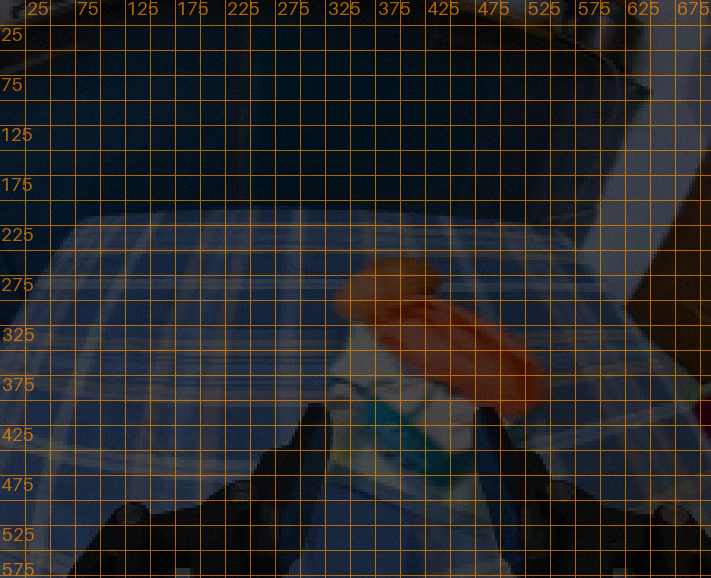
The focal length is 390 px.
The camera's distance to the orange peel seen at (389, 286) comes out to 22 centimetres.
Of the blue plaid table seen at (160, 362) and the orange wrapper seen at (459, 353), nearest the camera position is the orange wrapper.
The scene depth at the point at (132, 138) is 42 centimetres.
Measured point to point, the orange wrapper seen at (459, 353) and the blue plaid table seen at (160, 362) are 19 centimetres apart.
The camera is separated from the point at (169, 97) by 42 centimetres.
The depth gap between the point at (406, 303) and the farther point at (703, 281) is 69 centimetres.
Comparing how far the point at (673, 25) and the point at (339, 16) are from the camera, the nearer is the point at (339, 16).
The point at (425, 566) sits 15 centimetres from the camera.
